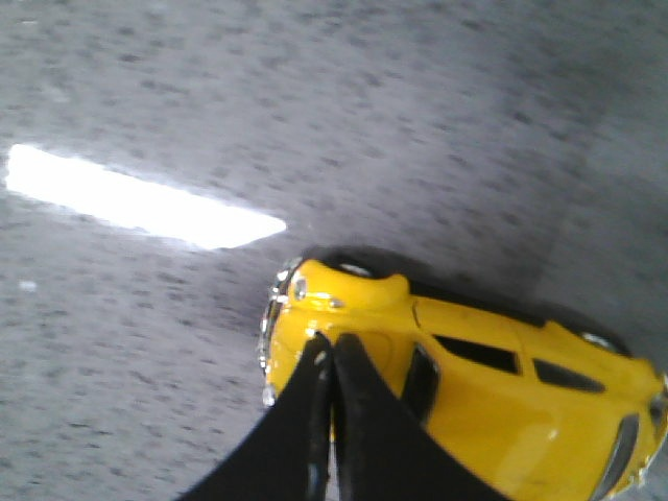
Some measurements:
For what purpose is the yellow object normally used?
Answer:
Playing, or display as a model.
Work out how far the yellow beetle near (492, 387) is from the camera's viewpoint. (Unit: centimetres) Return JSON.
Answer:
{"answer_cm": 11.7}
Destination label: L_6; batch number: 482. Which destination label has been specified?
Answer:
The specified destination label is L_6.
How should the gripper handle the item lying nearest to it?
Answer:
Grip gently by its sides.
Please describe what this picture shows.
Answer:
A yellow toy car rests on a speckled grey surface beside a bright strip of white light, with a dark gripper in the foreground.
